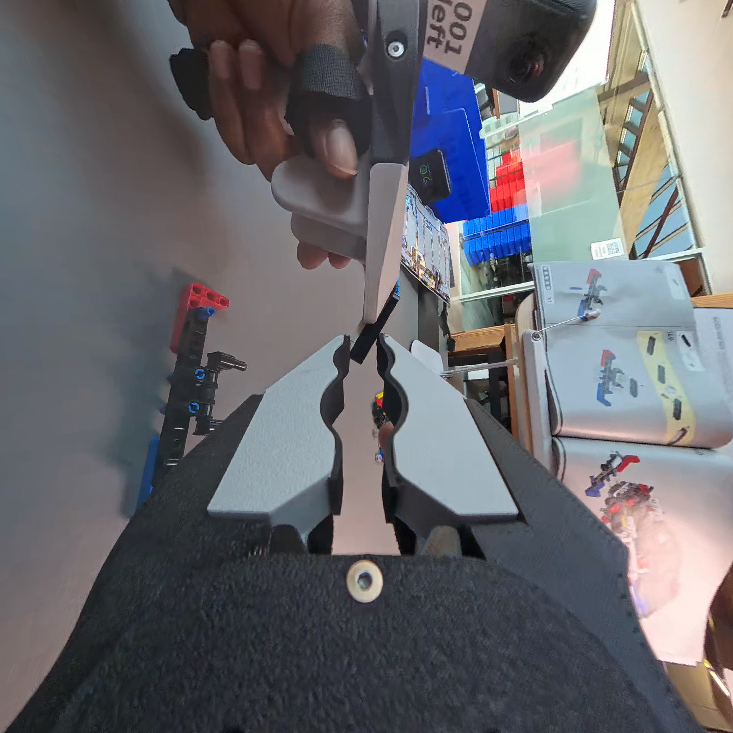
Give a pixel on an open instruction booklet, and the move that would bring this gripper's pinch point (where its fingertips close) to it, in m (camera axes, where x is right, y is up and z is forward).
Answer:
(635, 357), offset (0.336, -0.003, 0.232)

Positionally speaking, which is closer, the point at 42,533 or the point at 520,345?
the point at 42,533

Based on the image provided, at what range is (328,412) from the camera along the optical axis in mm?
97

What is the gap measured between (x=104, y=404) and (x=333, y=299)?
196 mm

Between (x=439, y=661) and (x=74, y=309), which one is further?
(x=74, y=309)

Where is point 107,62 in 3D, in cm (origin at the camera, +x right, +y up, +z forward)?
(-12.2, 14.3, 14.4)

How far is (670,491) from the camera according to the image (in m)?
0.340

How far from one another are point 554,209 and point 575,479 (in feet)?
16.030

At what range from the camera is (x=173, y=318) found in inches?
6.30

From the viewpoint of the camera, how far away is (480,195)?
625mm

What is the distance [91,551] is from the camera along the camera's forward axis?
123 millimetres

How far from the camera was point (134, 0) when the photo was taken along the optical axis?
158 millimetres

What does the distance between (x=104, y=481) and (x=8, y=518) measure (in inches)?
1.07

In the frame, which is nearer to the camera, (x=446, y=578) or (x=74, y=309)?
(x=446, y=578)

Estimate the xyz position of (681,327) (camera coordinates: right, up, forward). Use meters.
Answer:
(0.404, 0.050, 0.394)

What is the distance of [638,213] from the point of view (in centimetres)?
420.9

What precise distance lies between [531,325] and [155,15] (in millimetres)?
444

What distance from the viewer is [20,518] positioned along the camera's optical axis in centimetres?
10.8
